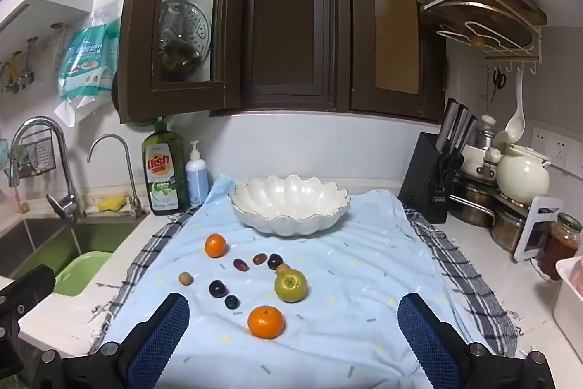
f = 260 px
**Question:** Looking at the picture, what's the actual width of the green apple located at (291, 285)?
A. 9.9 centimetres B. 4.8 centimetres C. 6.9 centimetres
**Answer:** B

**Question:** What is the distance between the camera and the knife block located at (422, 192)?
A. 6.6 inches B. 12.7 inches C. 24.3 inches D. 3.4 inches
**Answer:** C

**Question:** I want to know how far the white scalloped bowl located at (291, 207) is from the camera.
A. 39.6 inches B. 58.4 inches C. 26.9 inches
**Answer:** C

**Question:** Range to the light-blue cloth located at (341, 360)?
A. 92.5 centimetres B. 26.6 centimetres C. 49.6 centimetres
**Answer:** B

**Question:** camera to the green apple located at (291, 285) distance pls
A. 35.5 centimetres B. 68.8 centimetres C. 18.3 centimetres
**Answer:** A

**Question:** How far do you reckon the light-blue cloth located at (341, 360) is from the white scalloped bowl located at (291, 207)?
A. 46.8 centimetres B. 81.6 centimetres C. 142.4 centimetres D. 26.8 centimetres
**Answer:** A

